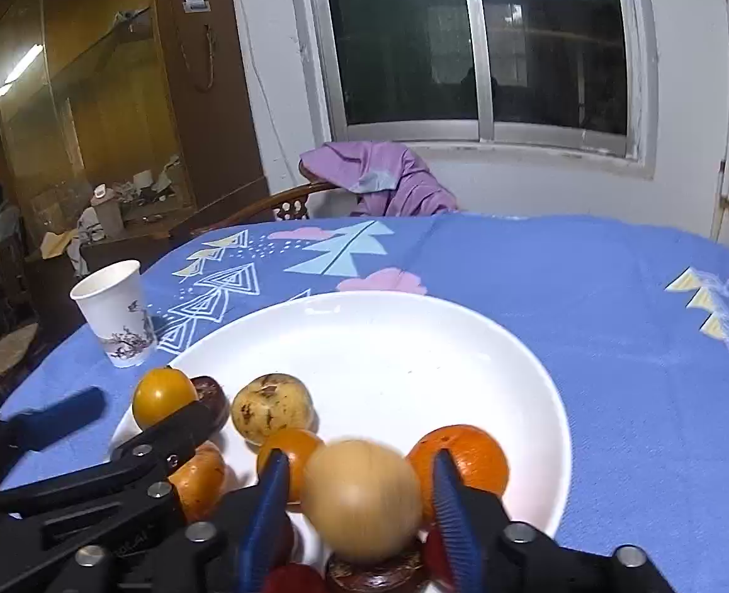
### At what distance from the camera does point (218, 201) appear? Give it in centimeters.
114.9 cm

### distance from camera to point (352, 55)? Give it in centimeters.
126.3 cm

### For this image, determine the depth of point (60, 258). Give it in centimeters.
113.0 cm

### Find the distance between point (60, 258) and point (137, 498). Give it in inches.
59.8 in

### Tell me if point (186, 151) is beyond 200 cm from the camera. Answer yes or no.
no

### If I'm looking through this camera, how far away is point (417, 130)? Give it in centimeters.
132.9 cm

